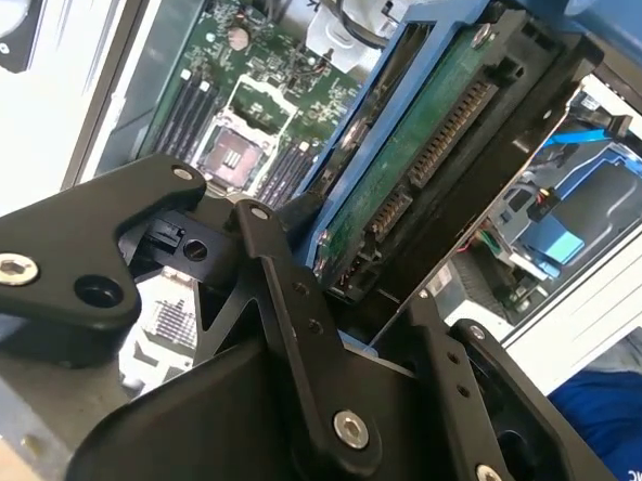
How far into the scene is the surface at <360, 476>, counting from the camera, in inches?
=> Roughly 2.4 in.
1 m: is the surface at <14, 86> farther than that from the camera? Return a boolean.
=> False
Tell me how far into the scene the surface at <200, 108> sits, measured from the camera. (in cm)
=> Roughly 46.0 cm.
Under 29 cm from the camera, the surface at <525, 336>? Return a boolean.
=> False
